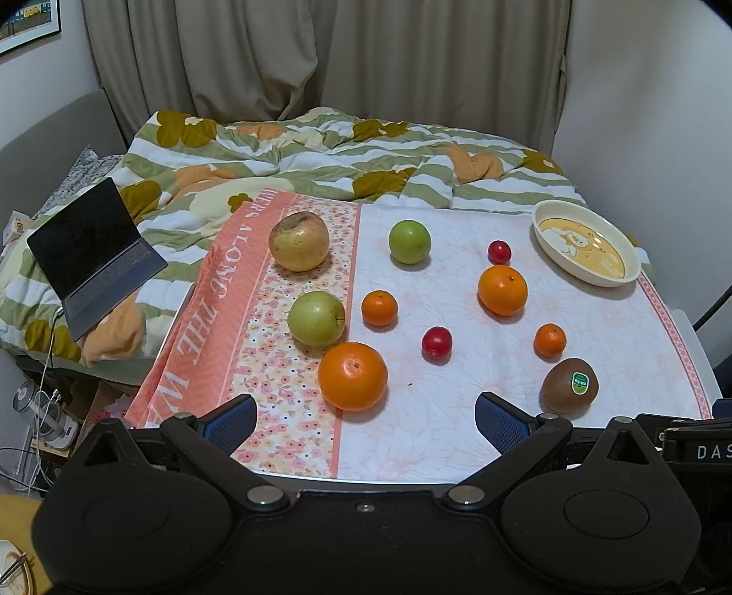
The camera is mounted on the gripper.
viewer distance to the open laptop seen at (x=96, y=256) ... 689 mm.
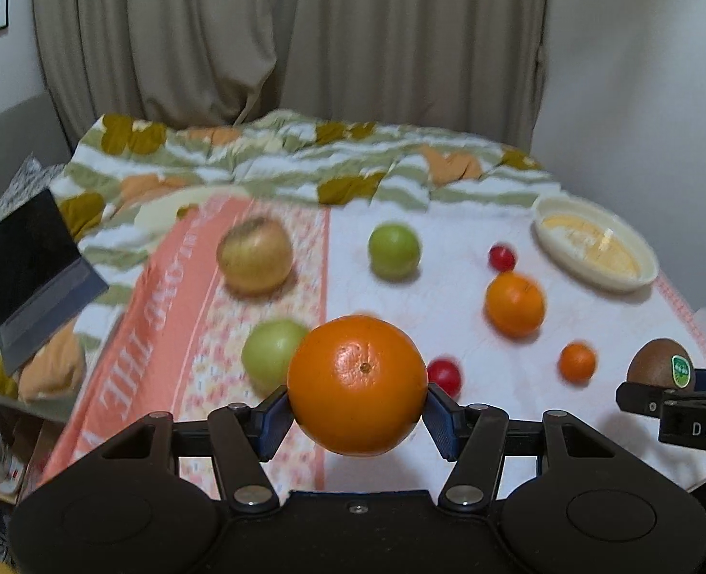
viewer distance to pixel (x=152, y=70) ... 1064 mm.
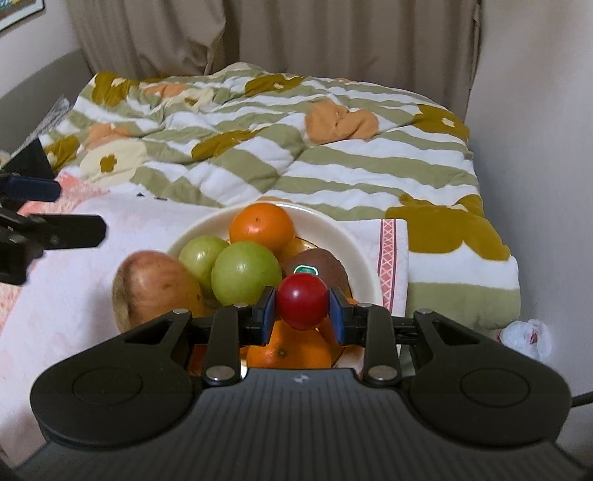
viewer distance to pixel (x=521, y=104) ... 555 mm.
